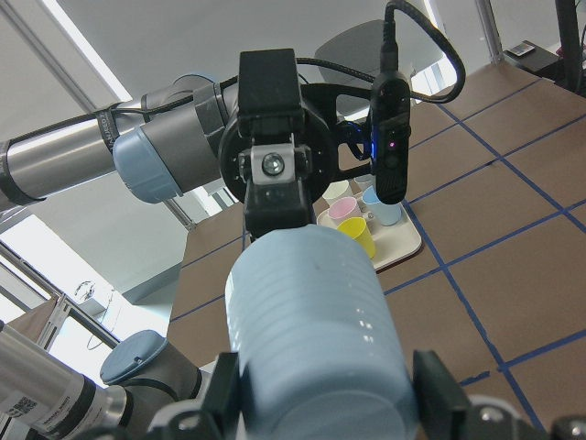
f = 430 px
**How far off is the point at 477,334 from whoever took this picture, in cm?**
69.9 centimetres, roughly.

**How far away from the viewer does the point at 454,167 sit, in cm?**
105.0 centimetres from the camera.

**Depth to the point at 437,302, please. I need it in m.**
The camera is 0.784 metres from the point at 437,302.

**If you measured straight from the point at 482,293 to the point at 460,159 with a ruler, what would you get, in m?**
Roughly 0.431 metres in a straight line.

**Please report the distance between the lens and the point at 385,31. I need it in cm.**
Estimated at 28.4 centimetres.

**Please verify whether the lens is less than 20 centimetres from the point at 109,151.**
no

